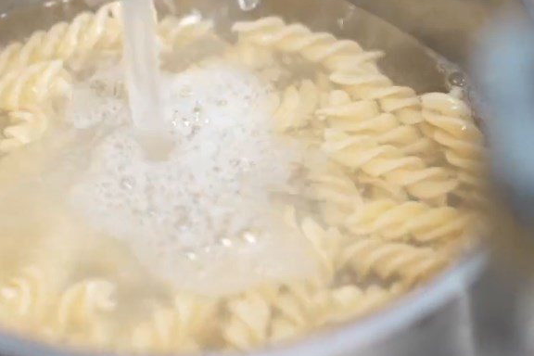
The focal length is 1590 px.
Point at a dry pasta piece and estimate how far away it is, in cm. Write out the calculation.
Location: (389, 165)
Edges: (324, 139), (453, 189)
Span in pixels = sqrt((453 - 324)**2 + (189 - 139)**2) = 138 px
Actual span ~ 3.5 cm
Depth = focal length * actual span / span in pixels = 1590 * 3.5 / 138 = 40.3 cm
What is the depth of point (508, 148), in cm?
27.1
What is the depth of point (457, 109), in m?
0.413
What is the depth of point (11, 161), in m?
0.412
